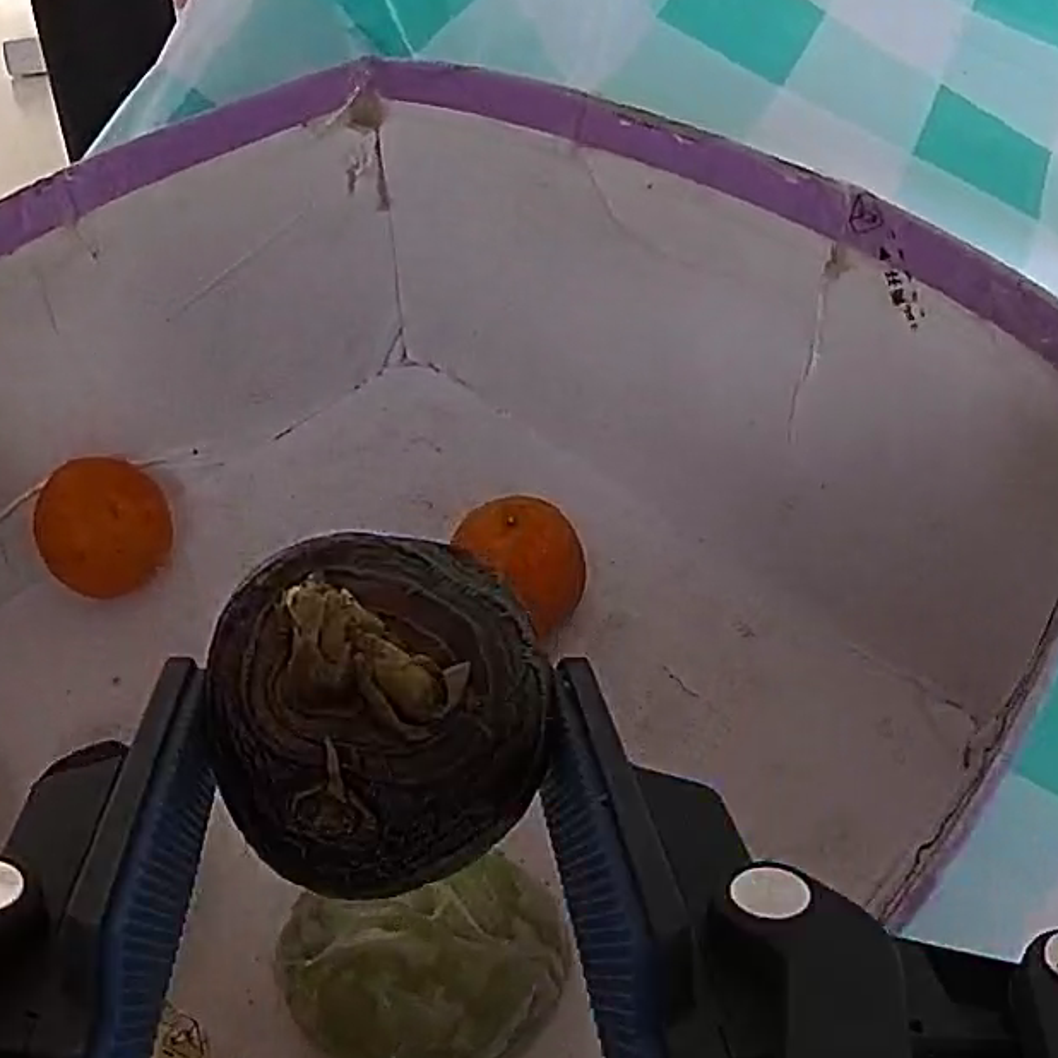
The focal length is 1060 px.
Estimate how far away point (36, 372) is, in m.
0.299
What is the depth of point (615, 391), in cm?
30.8
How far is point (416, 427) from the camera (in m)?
0.356
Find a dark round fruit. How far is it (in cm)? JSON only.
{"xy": [382, 728], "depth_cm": 10.5}
